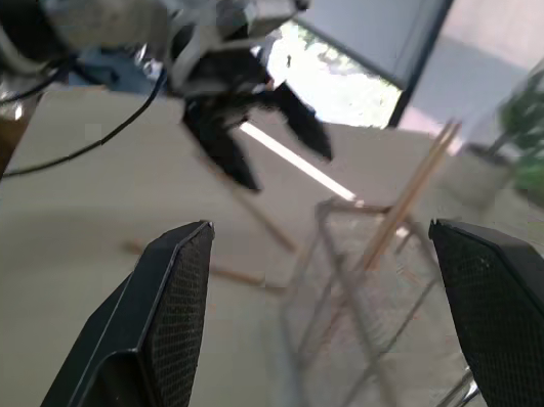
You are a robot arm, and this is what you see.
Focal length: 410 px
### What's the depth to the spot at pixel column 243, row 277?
42.8 centimetres

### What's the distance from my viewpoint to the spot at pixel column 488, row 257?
7.7 centimetres

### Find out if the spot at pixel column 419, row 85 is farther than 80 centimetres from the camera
yes

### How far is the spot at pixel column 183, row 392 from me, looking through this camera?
7.3 centimetres

